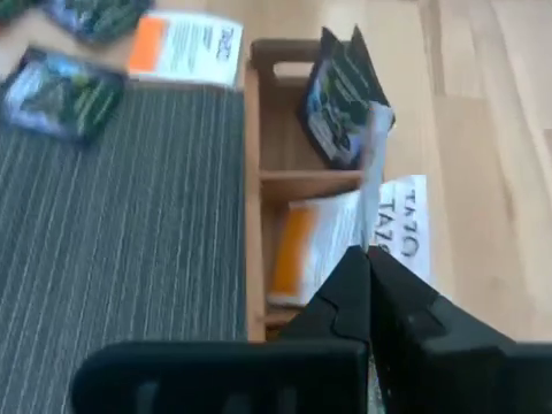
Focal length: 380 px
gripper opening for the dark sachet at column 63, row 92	7.5 cm
